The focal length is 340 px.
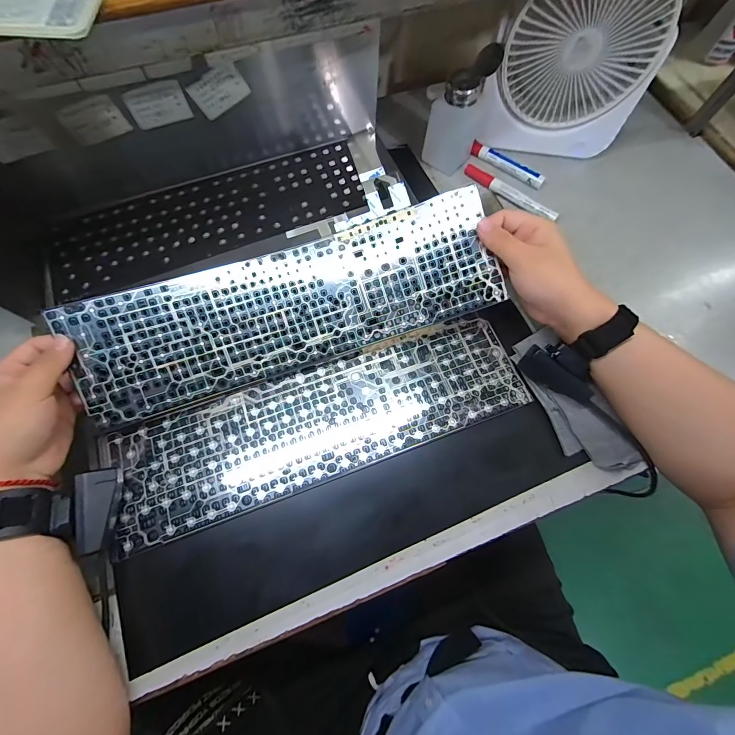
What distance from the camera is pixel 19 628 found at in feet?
0.771

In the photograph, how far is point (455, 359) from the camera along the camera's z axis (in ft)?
1.237

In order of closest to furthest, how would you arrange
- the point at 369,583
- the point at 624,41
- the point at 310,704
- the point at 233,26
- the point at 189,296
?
1. the point at 233,26
2. the point at 369,583
3. the point at 189,296
4. the point at 624,41
5. the point at 310,704

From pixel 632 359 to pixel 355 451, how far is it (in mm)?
273

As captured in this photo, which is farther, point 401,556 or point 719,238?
point 719,238

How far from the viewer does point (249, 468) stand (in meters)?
0.334

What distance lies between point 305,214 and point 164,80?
19.3cm

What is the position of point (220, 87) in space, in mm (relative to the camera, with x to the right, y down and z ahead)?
(-168, -320, 386)

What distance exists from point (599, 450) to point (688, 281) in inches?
11.15

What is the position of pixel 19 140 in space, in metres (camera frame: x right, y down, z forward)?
(-0.390, -0.254, 0.378)

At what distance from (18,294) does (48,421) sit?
16.9 centimetres

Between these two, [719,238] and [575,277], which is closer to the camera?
[575,277]

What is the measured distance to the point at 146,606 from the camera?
0.322 m

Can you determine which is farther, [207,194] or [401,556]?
[207,194]

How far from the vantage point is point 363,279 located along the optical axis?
357 mm

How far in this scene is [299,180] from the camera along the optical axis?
0.469 meters

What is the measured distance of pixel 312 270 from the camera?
356 millimetres

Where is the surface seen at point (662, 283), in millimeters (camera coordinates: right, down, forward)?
(395, -113, 452)

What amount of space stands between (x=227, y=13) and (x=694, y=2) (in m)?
0.902

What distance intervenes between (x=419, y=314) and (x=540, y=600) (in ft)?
1.525

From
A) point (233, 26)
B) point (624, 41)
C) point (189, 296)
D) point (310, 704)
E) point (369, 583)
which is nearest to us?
point (233, 26)

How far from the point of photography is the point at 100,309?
1.043 ft

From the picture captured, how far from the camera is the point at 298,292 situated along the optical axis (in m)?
0.356
